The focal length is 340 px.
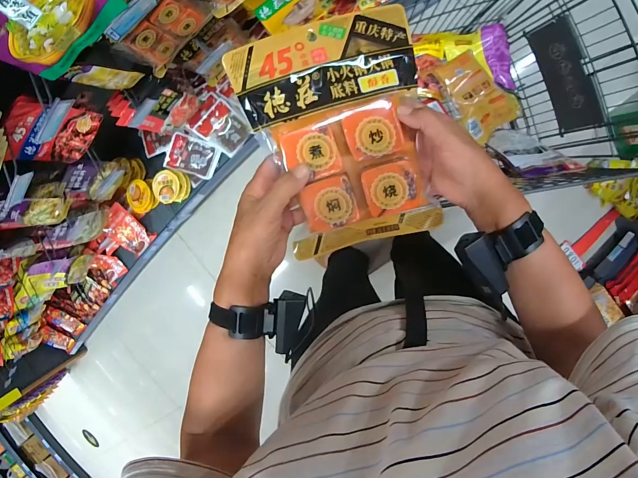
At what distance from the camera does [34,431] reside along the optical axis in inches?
80.24

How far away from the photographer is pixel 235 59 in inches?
11.95

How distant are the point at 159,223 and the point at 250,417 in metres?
1.100

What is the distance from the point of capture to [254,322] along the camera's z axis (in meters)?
0.352

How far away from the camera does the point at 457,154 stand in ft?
0.980

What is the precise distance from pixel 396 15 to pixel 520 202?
0.223m

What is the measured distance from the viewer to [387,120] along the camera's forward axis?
1.056 ft

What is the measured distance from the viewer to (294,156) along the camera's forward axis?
1.137 ft

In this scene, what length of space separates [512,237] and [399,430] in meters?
0.216

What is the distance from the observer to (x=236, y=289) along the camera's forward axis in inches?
13.53

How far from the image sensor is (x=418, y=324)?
0.352m

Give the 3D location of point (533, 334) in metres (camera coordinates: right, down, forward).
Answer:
(0.233, 0.104, 0.307)

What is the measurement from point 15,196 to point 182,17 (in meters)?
0.455

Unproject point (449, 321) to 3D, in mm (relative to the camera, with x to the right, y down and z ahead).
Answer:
(149, 95, 362)

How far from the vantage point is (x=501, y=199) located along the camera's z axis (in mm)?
297

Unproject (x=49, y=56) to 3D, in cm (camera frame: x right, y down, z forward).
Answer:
(-37.3, -25.2, 30.6)

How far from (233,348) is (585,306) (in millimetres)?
378

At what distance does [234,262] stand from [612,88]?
810 mm
